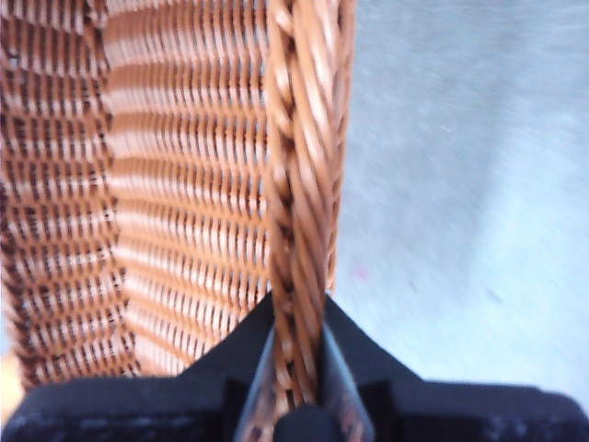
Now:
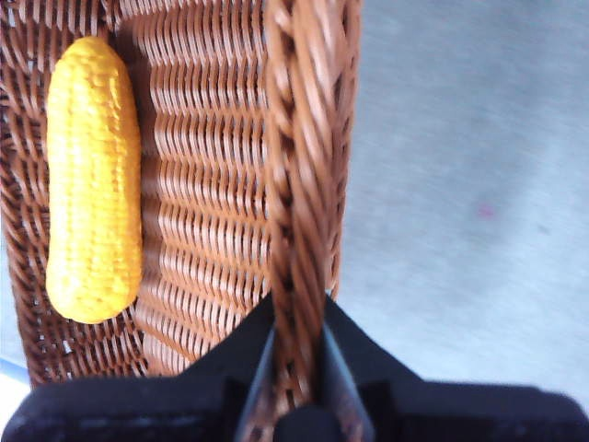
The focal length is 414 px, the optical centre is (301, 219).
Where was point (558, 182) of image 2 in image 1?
[420, 244]
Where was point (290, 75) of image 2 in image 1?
moved
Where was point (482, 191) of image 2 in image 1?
[356, 256]
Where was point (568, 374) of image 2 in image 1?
hidden
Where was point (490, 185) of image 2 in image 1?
[362, 250]
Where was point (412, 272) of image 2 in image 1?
hidden
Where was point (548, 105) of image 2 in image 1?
[401, 175]
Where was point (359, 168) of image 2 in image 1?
hidden
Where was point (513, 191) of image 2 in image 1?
[382, 254]
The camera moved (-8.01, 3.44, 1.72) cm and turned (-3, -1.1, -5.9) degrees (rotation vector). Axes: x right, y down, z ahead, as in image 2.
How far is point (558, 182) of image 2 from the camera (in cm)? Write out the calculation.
In image 1: (420, 244)
Lens distortion: small
Without the rotation = (420, 244) rotated by (3, 1.1, 5.9) degrees = (426, 235)
Disparity in x = 426 - 558 = -132 px
Pixels from centre = 426 - 301 = 125 px
Depth = (focal length * move right - pixels from centre * move ahead) / disparity = (414 * (-8.01) - 125 * 1.72) / (-132) = (-3316.14 - 215) / (-132) = -3531.14 / (-132) = 26.8 cm
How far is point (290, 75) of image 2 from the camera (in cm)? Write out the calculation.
In image 1: it moved, so can't triangulate
Depth by eye ~ 9.6 cm
